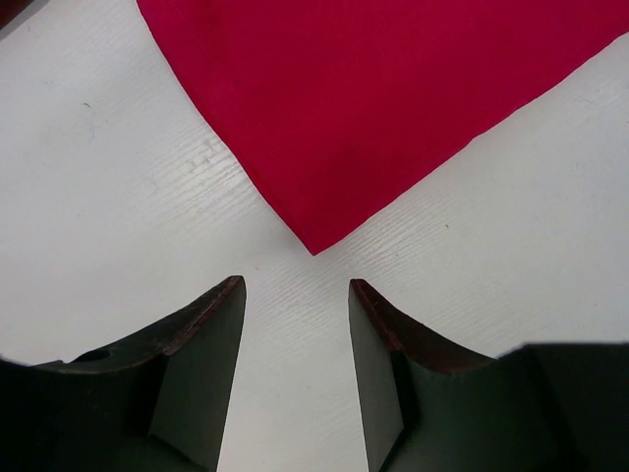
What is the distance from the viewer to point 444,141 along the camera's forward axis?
0.24m

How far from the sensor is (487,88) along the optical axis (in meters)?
0.24

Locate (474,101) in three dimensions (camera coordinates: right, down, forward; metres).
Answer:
(0.103, -0.088, 0.239)

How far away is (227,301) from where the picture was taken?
0.397ft

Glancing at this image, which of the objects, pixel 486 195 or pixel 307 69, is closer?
pixel 307 69

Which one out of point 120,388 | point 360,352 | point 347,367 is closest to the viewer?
point 120,388

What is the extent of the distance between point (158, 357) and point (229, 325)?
0.05m

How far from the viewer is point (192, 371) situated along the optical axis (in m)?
0.09

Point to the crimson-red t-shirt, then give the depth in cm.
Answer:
(373, 98), 24.0 cm

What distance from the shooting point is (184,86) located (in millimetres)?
240

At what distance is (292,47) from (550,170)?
0.19m

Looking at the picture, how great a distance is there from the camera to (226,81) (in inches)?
9.37

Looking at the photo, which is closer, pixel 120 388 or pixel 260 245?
pixel 120 388

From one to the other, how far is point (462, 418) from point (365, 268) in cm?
22.0

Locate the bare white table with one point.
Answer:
(98,197)

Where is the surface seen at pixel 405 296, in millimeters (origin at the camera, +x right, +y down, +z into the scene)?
(68, 39, 275)

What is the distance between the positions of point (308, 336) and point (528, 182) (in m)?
0.19

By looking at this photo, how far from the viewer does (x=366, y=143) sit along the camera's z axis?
0.25 metres

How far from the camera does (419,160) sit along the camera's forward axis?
0.25 meters
